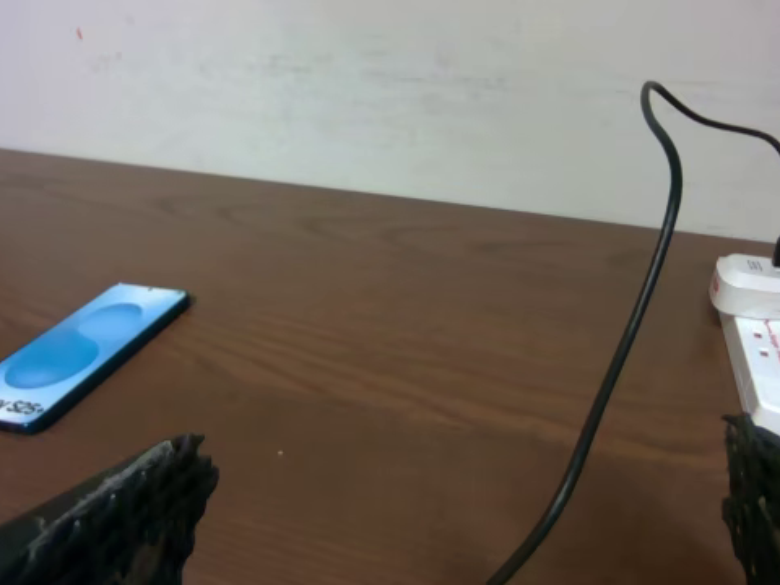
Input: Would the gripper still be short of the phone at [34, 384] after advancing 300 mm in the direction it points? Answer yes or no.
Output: No
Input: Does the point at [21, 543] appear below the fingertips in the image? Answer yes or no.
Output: Yes
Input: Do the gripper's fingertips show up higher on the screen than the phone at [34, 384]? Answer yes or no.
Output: No
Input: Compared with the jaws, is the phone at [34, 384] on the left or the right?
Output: left
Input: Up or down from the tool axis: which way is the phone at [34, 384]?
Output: Down
